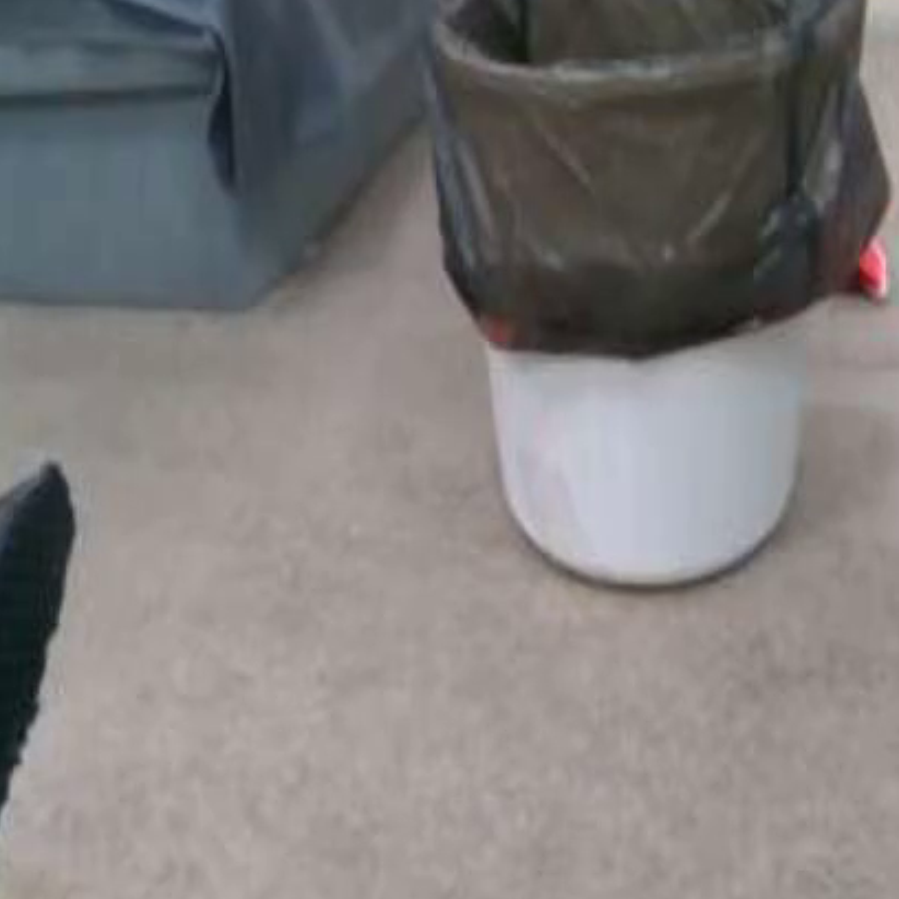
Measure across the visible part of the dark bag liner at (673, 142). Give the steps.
Physical size ~ 24.6 cm
Edges: (438, 168), (871, 121)
Apparent size = sqrt((871 - 438)**2 + (168 - 121)**2) = 436 px
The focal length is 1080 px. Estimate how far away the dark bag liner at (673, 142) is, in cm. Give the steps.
Depth = focal length * physical size / apparent size = 1080 * 24.6 / 436 = 60.9 cm
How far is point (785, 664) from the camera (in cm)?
61.0
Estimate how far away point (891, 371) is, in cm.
82.0
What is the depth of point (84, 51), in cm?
95.1
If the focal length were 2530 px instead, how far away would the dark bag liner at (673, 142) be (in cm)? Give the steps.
Depth = focal length * physical size / apparent size = 2530 * 24.6 / 436 = 142.7 cm
